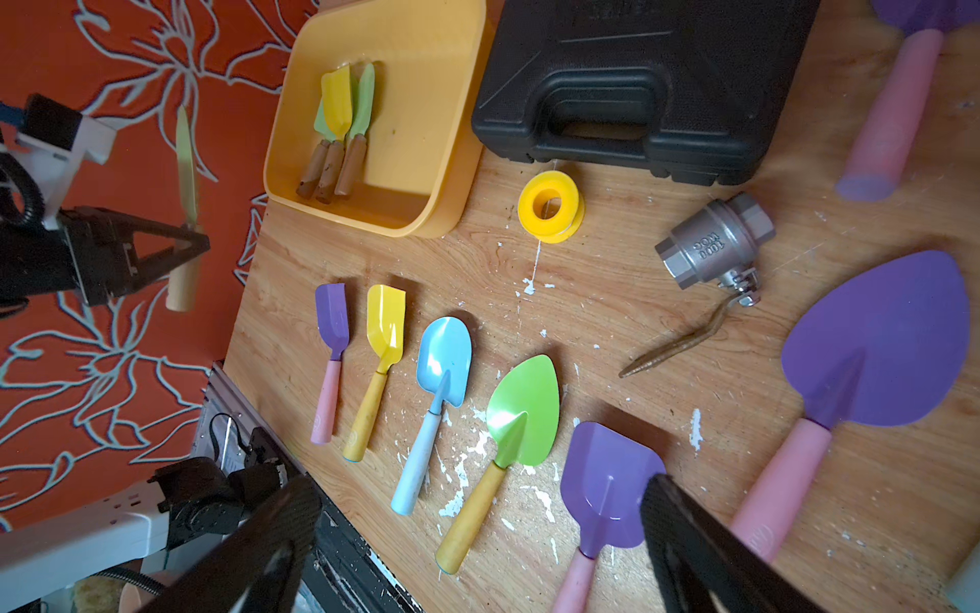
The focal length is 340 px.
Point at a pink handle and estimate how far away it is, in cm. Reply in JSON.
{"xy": [767, 514], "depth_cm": 21.2}
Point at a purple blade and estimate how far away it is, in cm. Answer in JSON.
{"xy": [610, 467], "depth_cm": 28.0}
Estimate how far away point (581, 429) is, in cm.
28.3
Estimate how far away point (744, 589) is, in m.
0.061
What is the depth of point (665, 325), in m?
0.280
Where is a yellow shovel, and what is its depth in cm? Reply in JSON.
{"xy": [386, 299], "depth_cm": 42.4}
